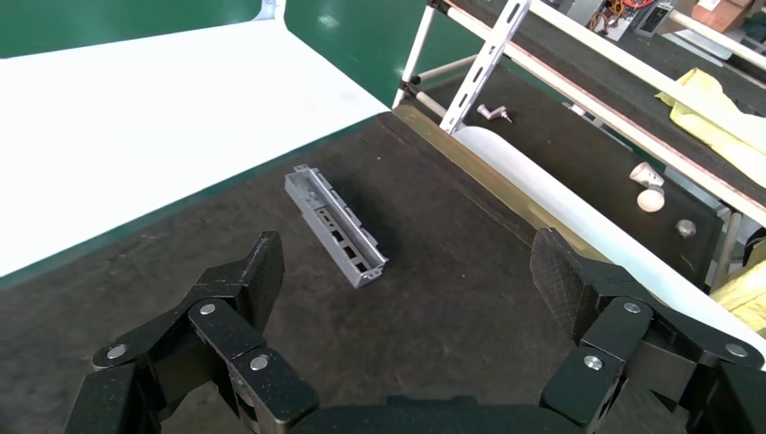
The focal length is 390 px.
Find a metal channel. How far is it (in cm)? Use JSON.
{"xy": [350, 243], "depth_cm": 35.3}
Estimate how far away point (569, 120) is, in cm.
157.7
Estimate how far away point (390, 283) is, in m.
0.357
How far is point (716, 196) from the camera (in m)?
0.860
